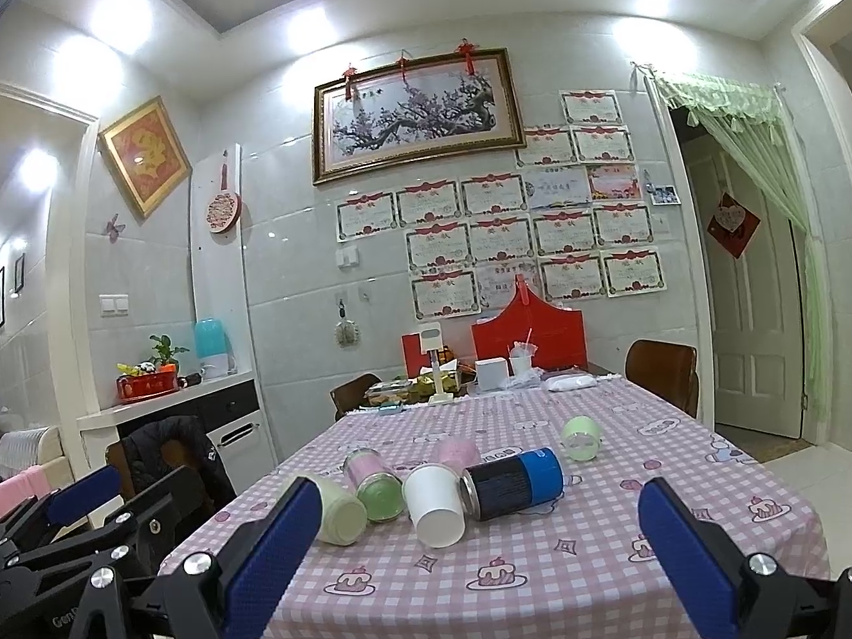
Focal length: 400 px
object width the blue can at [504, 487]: 0.063 m
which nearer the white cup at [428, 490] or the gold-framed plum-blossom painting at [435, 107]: the white cup
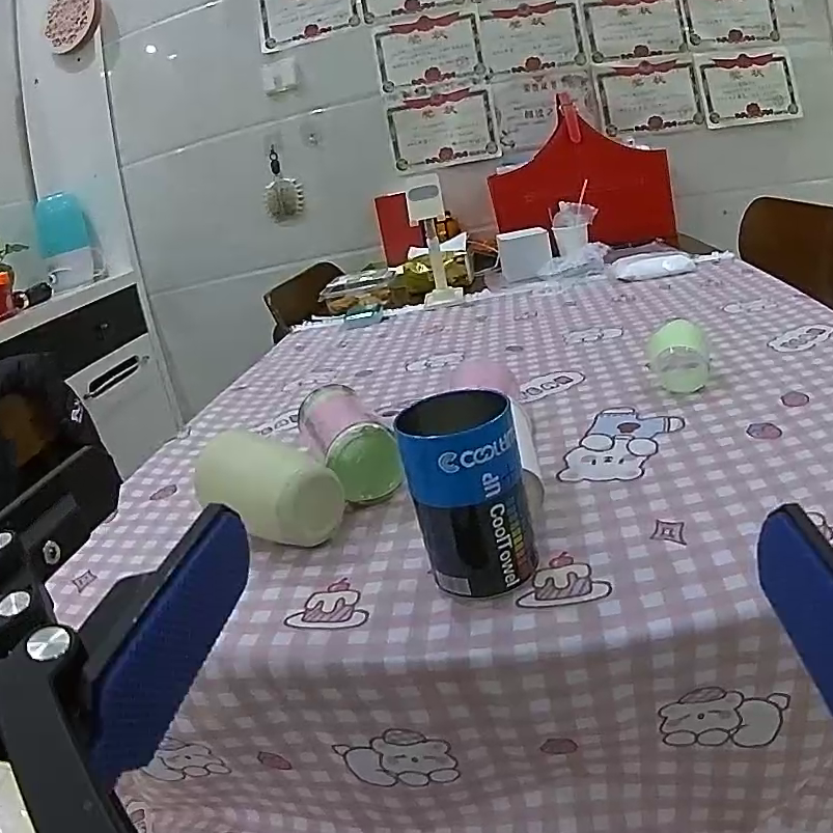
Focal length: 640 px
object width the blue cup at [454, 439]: 0.059 m
